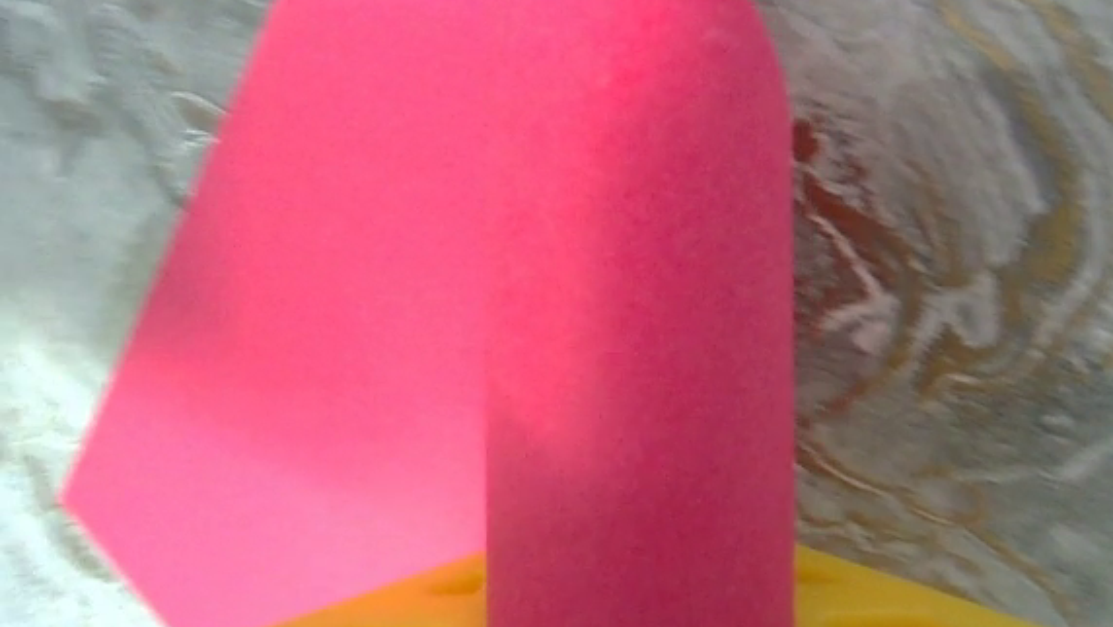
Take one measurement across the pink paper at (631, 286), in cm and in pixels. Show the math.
Real size ~ 2.2 cm
Opposite edges: (491, 286), (790, 286)
Size in pixels = 790 - 491 = 299 px
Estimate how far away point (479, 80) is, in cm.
11.1
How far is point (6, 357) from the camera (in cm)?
17.0
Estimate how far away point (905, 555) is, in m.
0.098
